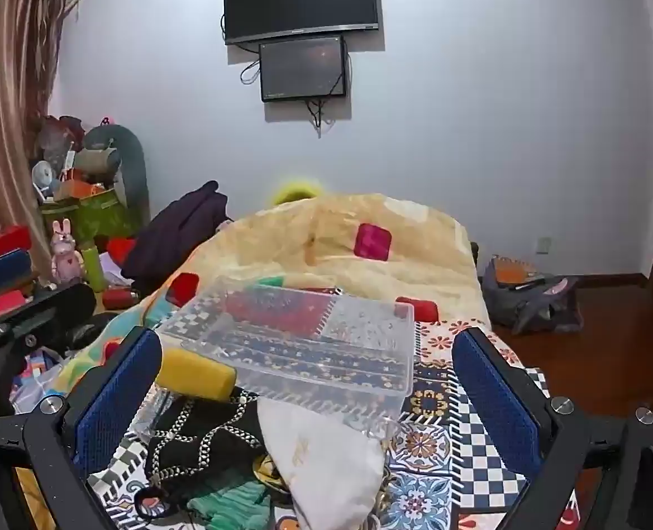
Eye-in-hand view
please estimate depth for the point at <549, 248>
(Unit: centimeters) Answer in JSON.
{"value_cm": 156.5}
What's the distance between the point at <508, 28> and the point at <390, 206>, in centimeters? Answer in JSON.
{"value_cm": 120.2}
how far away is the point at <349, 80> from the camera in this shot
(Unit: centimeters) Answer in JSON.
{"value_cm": 140.7}
